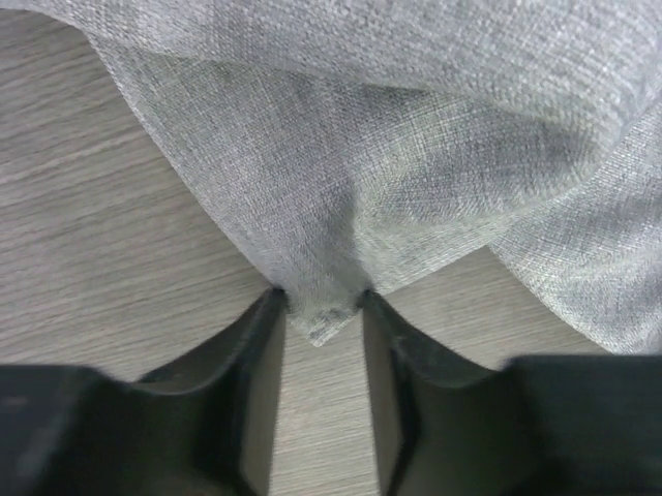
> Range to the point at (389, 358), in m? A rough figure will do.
About 0.09 meters.
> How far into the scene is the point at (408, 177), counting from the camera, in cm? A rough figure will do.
About 12 centimeters.
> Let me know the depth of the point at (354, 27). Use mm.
About 90 millimeters.
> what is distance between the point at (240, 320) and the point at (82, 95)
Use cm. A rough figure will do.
About 8 centimeters.
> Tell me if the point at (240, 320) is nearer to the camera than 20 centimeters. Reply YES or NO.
YES.
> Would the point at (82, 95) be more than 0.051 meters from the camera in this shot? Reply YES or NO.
YES.
